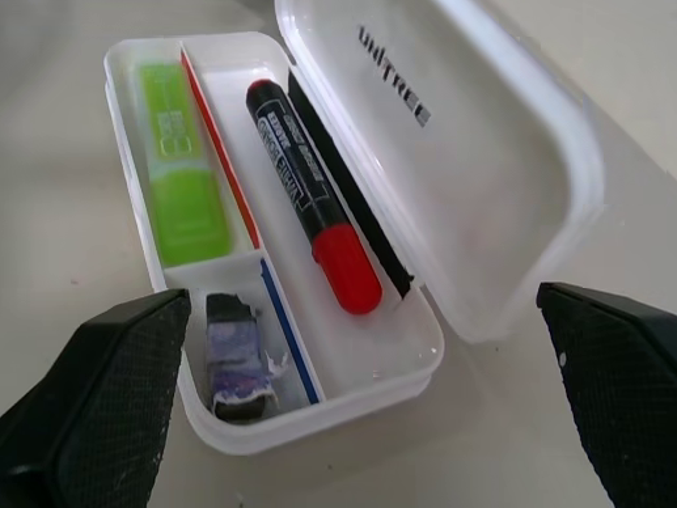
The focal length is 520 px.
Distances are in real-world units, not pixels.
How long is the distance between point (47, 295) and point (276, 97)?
0.407 feet

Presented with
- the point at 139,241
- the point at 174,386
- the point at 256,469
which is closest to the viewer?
the point at 174,386

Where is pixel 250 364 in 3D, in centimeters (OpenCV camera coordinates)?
(-2.8, 3.5, 16.1)

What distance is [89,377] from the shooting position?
0.063 metres

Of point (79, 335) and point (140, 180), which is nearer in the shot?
point (79, 335)

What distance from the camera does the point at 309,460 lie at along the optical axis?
158mm

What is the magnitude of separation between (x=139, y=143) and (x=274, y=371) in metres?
0.121

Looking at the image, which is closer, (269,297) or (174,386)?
(174,386)

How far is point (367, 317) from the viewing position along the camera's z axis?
0.190 metres

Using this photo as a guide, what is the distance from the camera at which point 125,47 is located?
24.2cm

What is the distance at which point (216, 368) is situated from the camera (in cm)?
15.8

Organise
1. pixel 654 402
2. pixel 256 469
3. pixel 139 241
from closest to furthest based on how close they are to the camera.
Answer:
1. pixel 654 402
2. pixel 256 469
3. pixel 139 241

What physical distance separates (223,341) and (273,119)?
0.346 feet

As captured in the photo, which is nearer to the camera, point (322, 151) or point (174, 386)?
point (174, 386)

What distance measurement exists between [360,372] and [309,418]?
2.6 cm

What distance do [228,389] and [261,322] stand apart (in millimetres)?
34

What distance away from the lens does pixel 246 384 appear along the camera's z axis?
6.16 inches

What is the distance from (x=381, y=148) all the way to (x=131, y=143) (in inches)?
4.32

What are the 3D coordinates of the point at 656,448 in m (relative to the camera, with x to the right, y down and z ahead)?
(0.042, 0.026, 0.069)

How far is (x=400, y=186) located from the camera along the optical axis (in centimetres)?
21.4

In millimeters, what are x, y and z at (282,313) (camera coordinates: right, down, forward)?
(-19, 20, 176)

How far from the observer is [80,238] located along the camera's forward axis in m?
0.204

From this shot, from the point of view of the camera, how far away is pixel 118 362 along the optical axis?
6.8 cm
